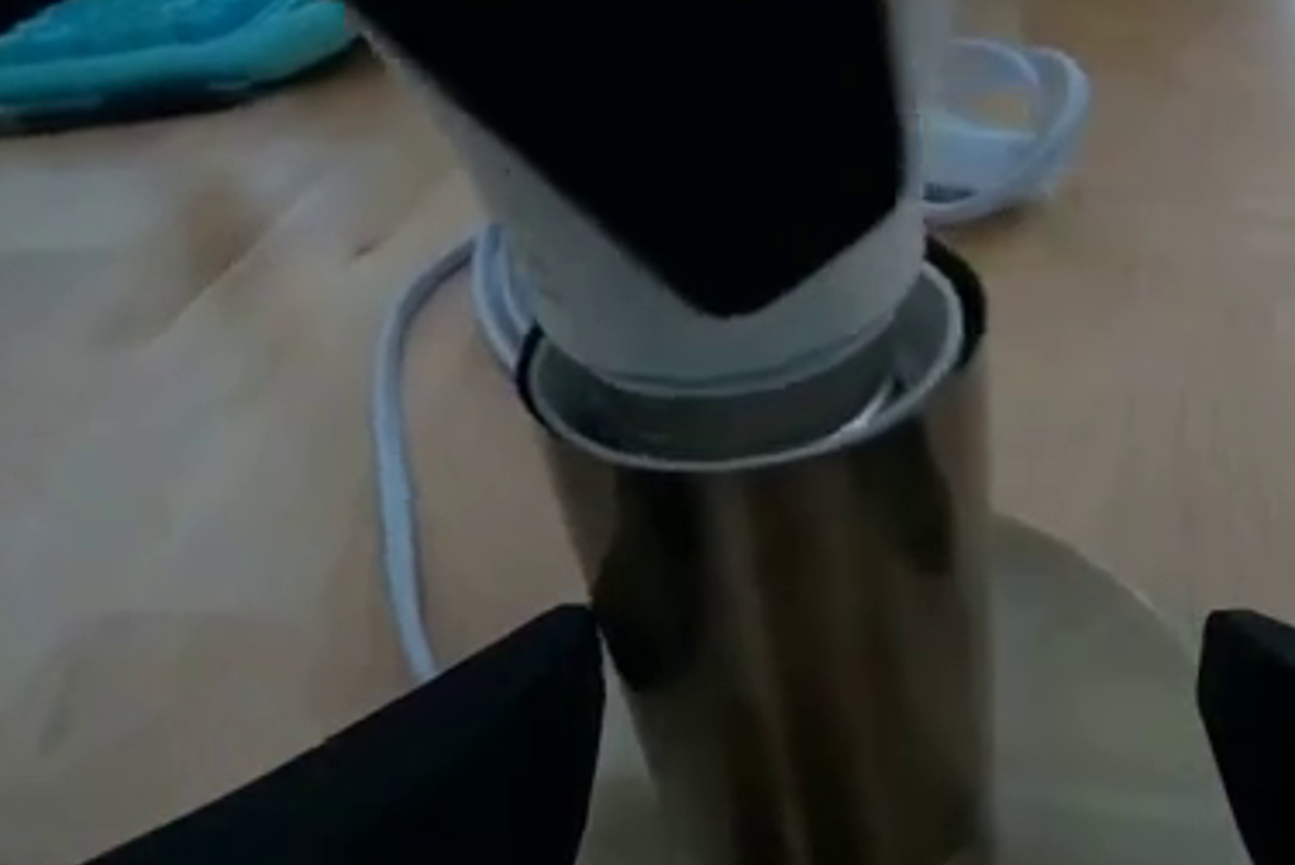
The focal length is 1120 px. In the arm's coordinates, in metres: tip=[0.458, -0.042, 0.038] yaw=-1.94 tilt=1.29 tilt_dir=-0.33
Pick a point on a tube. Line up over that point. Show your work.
Tube: at (786, 632)
Spot straight below the gripper: (901, 655)
Error right in the image ≈ -0.010 m
Error up in the image ≈ -0.010 m, ignoring height (the point only appears above the landing spot because of the viewpoint)
Image right, in the arm's axes = (cos(yaw), sin(yaw)) = (cos(-1.94), sin(-1.94)) = (-0.361, -0.933)
Image up, in the arm's axes = (-sin(yaw), cos(yaw)) = (0.933, -0.361)
Move = error right × image right + error up × image up = -0.010 × (-0.361, -0.933) + (-0.010) × (0.933, -0.361) = (-0.006, 0.013) m
Goal = tip + move = (0.458, -0.042) + (-0.006, 0.013) = (0.452, -0.029) m
Length of the move = √((-0.006)² + 0.013²) = 0.014 m
Lined up already (within 0.02 m)? 0.014 < 0.02, so yes
